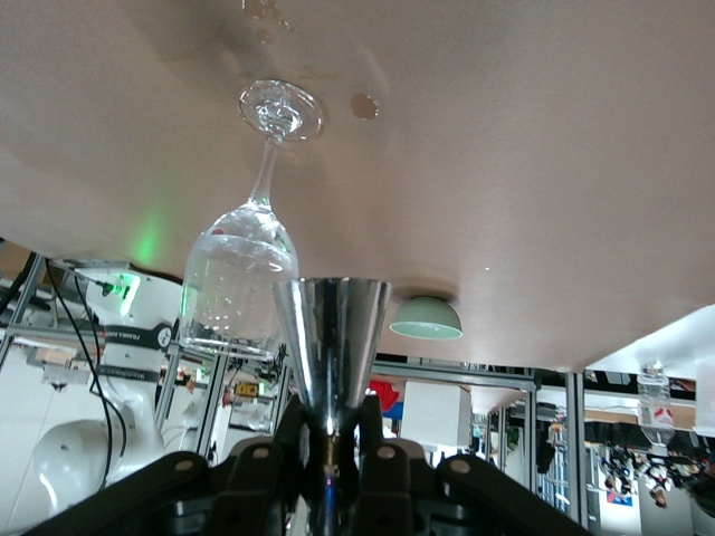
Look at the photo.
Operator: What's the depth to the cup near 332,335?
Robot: Around 12.9 centimeters.
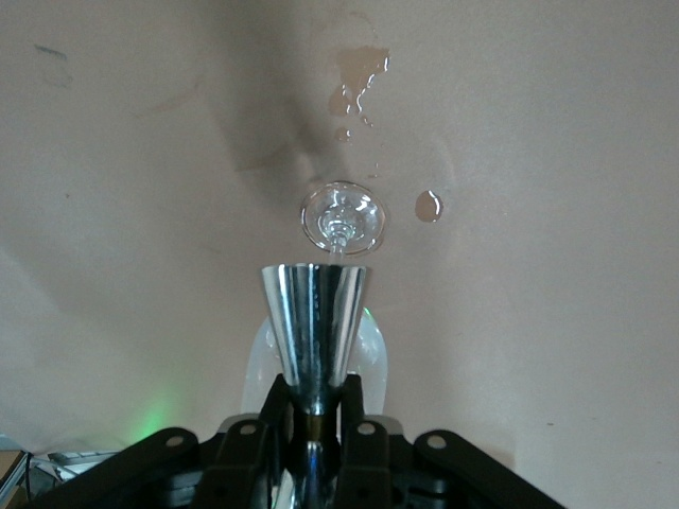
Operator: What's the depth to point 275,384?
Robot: Around 15.2 centimeters.
